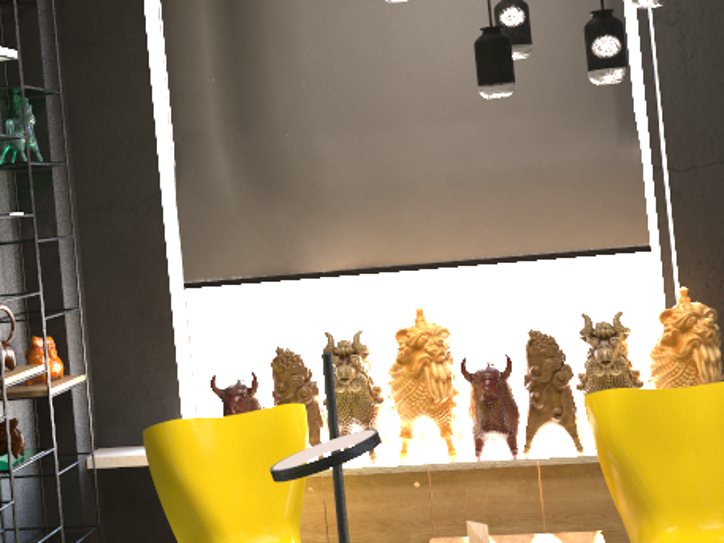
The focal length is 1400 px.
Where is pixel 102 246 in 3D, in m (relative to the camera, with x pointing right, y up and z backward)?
(-1.26, 0.12, -6.76)

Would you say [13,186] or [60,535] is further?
[13,186]

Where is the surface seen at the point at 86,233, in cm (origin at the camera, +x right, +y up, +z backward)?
(-134, 18, -676)

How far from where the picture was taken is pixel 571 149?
644cm

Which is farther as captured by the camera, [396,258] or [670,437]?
[396,258]

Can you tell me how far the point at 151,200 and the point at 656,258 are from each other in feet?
7.87

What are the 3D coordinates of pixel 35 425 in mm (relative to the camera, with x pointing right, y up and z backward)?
(-1526, -719, -6515)

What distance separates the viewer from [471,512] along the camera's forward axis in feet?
19.7

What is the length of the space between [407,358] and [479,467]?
1.76 ft

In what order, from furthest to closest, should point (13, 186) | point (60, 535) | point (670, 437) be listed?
point (13, 186) > point (60, 535) > point (670, 437)

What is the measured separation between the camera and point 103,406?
268 inches

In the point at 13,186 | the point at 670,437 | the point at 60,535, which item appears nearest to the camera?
the point at 670,437

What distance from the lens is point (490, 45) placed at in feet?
15.0

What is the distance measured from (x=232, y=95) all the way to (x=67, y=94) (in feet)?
2.71

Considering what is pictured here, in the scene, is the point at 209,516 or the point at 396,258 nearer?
the point at 209,516

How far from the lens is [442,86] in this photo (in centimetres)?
650

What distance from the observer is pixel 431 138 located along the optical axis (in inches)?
257

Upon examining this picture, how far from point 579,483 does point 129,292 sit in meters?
2.31

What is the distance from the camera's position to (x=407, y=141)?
654 cm

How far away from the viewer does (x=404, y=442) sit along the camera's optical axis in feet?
19.8

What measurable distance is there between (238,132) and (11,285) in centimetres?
129

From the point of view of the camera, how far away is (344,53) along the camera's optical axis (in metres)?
6.54

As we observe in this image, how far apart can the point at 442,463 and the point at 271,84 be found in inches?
76.5
